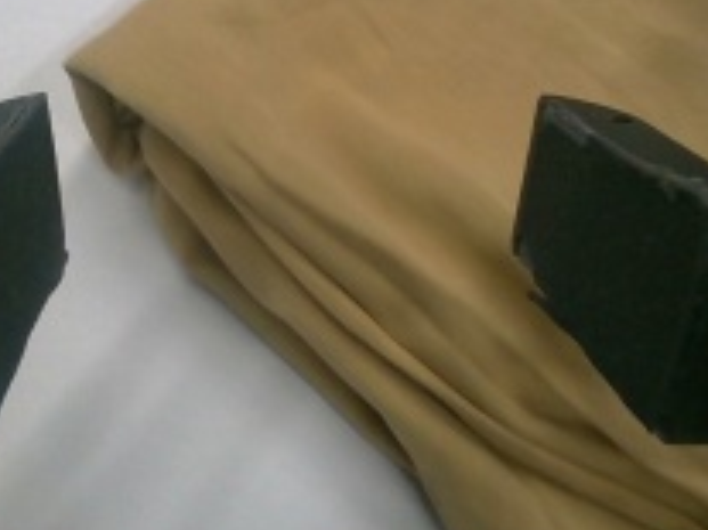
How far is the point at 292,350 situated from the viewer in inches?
6.21

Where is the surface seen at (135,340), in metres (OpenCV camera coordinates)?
(-0.046, 0.016, 0.152)

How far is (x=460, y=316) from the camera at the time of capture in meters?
0.146

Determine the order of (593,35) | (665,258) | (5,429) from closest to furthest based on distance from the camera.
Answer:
1. (665,258)
2. (5,429)
3. (593,35)

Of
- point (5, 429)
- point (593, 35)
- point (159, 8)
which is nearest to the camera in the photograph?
point (5, 429)

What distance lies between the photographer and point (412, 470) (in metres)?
0.156

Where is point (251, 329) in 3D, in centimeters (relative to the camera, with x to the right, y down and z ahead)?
(-2.2, 1.4, 16.0)

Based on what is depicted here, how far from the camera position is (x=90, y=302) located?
152mm

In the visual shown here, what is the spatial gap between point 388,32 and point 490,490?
0.346ft

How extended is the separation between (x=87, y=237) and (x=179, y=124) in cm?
3.4

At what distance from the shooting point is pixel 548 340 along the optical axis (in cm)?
15.2

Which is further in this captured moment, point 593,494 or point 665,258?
point 593,494

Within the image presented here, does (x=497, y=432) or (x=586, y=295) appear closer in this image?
(x=586, y=295)

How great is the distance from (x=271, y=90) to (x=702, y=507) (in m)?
0.115

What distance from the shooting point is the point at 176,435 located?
14.7 centimetres

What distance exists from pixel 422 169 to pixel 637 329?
0.071 meters

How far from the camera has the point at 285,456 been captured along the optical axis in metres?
0.151

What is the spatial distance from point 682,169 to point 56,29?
14.8 cm

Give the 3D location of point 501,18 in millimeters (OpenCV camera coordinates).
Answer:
(36, -62, 191)

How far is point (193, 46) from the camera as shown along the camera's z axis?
157 mm

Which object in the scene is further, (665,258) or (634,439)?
(634,439)

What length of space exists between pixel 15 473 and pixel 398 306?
8.0cm

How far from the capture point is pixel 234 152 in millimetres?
147
